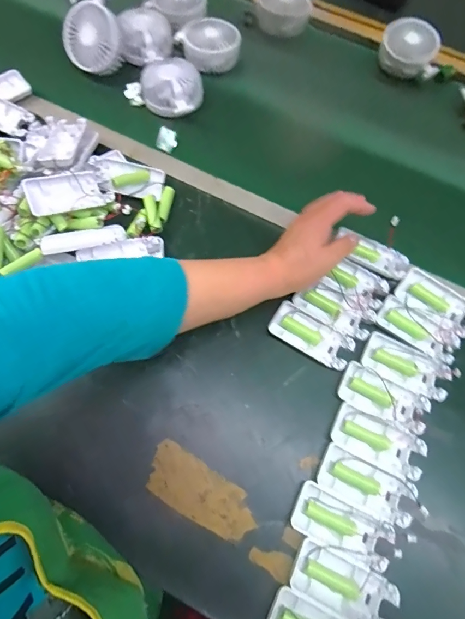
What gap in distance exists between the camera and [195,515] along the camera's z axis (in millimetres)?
365

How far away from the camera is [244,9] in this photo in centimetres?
64.5

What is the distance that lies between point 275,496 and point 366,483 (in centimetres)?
9.2

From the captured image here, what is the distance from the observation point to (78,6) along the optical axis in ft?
1.789

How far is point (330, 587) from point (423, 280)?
347 millimetres

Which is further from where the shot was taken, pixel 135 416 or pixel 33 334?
pixel 135 416

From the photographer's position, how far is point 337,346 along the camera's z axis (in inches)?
17.00

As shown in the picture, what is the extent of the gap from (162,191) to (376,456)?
407mm

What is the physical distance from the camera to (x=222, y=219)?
0.496 meters

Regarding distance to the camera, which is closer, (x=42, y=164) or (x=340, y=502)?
(x=340, y=502)

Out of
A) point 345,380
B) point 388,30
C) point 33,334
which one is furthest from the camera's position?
point 388,30

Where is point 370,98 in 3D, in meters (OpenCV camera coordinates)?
(0.229, -0.350, 0.614)

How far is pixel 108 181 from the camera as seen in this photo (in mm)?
465

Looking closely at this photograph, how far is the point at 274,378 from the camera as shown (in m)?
0.419

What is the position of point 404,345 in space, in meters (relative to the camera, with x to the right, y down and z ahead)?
(0.199, 0.042, 0.428)

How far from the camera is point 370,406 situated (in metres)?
0.404

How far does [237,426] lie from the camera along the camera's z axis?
0.401m

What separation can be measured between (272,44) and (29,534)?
2.443ft

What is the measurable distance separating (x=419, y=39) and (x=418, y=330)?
495 mm

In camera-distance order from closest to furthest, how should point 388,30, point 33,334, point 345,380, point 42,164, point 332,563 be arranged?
point 33,334 → point 332,563 → point 345,380 → point 42,164 → point 388,30

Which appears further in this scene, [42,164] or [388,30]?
[388,30]

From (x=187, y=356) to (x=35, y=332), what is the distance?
18.2 cm

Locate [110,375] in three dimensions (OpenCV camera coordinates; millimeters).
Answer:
(-132, 71, 399)
